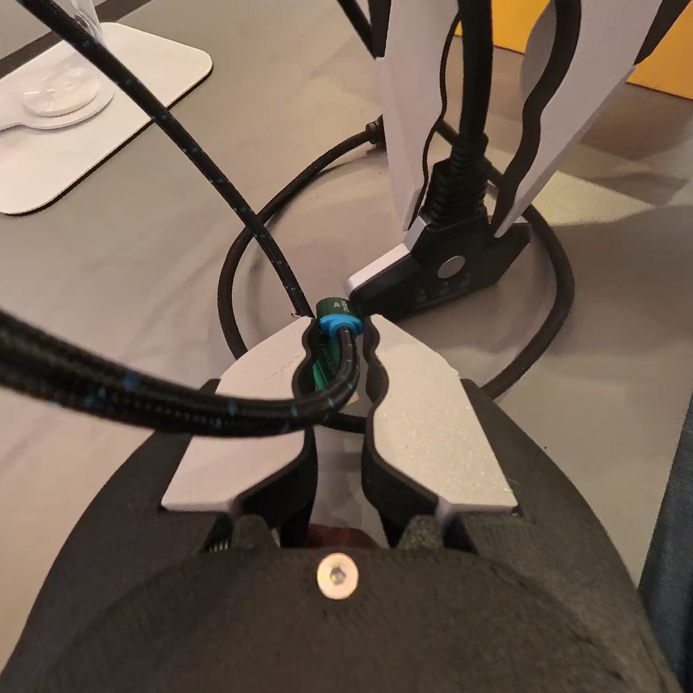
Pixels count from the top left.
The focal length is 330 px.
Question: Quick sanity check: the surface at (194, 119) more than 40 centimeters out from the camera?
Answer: No

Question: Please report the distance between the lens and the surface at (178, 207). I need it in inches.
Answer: 9.2 inches

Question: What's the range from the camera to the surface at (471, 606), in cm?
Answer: 4.6 centimeters

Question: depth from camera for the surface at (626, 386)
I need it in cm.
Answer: 17.3 centimeters

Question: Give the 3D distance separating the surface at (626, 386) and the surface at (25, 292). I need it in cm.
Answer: 35.6 centimeters

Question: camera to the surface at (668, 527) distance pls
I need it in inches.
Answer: 6.8 inches

